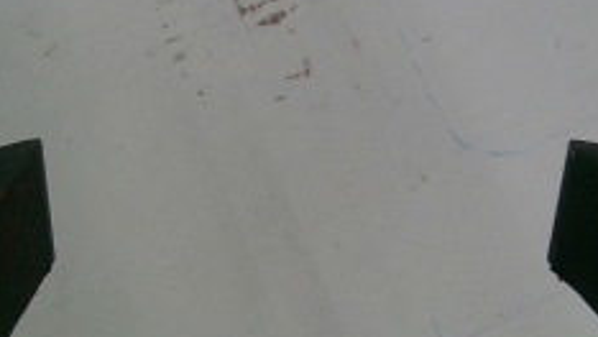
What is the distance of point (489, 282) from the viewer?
0.29m

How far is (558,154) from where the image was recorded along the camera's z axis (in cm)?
30.9

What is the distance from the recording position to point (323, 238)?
0.934ft

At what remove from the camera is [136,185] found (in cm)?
27.5

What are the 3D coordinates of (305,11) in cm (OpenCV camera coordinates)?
(0.3, -8.5, 29.8)

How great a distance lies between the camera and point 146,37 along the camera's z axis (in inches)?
11.20

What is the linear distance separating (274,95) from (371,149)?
58mm

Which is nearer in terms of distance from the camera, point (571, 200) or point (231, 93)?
point (571, 200)

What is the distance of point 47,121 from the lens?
0.27 meters

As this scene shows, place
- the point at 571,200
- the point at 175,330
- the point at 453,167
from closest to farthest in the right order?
1. the point at 571,200
2. the point at 175,330
3. the point at 453,167

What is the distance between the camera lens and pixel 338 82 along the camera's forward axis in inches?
11.65

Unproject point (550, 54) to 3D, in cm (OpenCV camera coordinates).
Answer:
(13.8, -6.3, 31.6)

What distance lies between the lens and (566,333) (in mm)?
296

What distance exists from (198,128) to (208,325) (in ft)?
0.32

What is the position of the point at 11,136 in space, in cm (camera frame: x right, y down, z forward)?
(-14.6, -1.6, 26.8)

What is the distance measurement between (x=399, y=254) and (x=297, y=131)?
80 millimetres

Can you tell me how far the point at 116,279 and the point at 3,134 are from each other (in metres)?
0.09

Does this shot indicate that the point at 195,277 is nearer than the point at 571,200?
No

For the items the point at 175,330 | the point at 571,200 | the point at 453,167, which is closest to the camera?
the point at 571,200

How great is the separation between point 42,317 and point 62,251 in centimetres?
3.2

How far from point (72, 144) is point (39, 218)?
0.660ft

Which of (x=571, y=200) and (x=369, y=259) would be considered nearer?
(x=571, y=200)

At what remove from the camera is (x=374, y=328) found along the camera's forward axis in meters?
0.28
